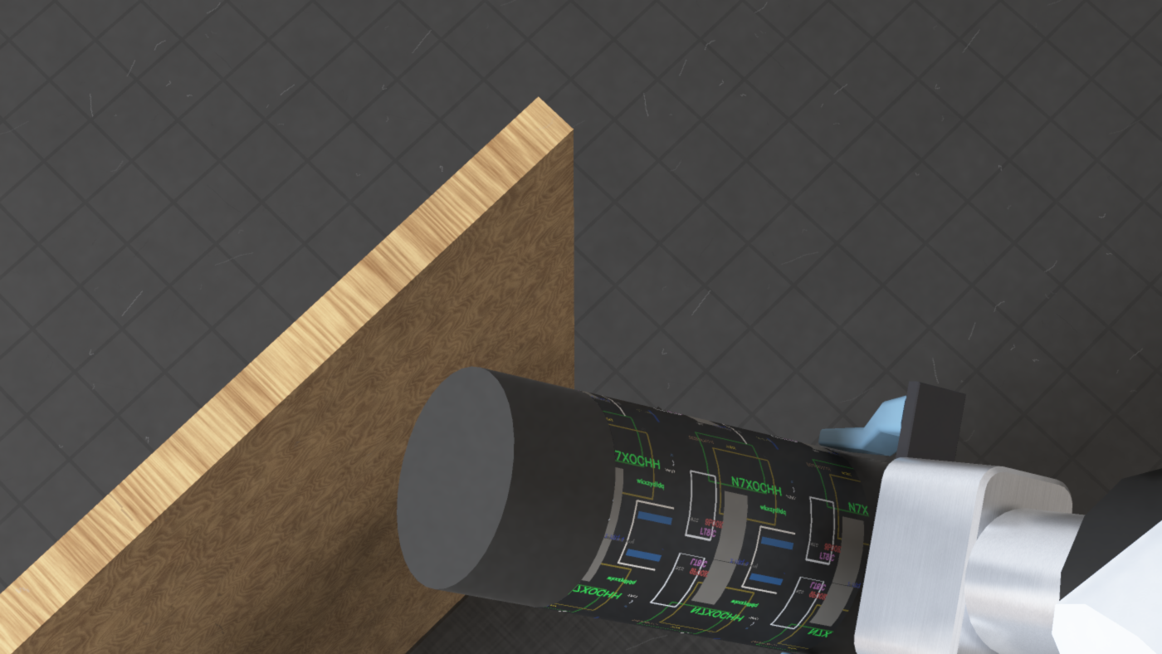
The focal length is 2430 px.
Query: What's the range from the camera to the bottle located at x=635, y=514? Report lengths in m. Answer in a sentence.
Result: The range from the camera to the bottle located at x=635, y=514 is 0.81m.
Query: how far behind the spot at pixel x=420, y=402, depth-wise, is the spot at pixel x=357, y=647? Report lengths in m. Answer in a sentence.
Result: Behind the spot at pixel x=420, y=402, at a greater camera distance, sits the spot at pixel x=357, y=647, by 0.30m.
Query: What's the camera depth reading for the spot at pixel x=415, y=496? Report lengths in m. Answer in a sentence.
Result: The spot at pixel x=415, y=496 has a depth from the camera of 0.84m.
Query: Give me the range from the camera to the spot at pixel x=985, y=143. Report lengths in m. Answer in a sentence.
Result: In this image, the depth of the spot at pixel x=985, y=143 is roughly 2.22m.
